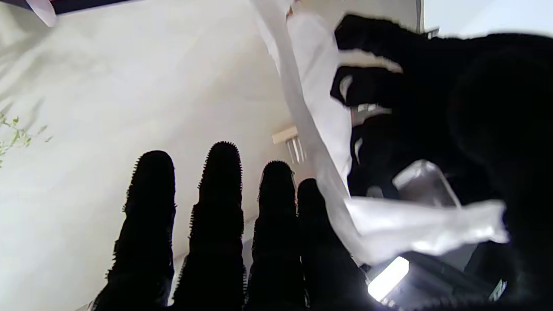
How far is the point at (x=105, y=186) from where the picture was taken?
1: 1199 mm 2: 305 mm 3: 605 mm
3
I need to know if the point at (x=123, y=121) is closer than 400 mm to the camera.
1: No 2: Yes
1
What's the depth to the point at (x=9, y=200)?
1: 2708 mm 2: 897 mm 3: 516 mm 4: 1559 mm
3
